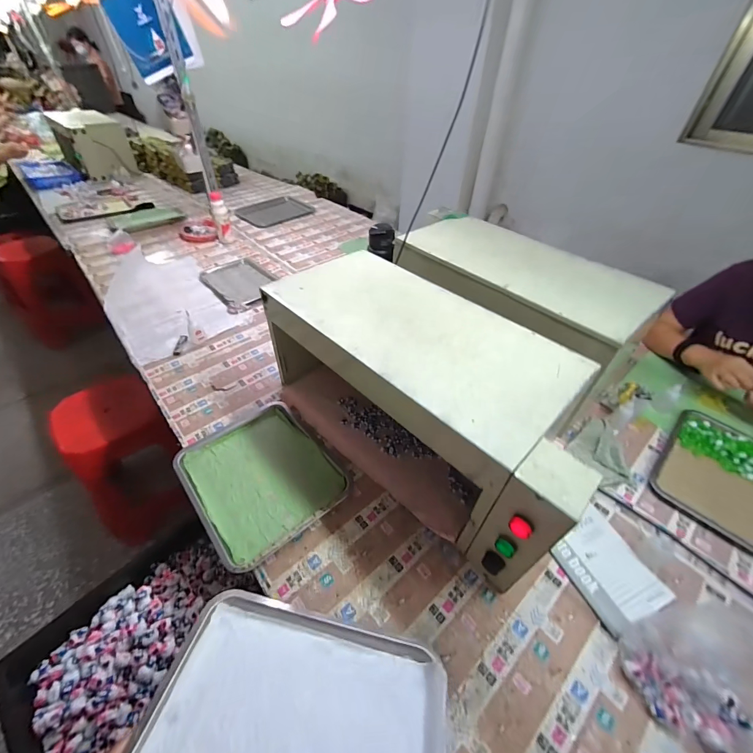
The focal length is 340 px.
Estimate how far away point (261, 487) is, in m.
0.695
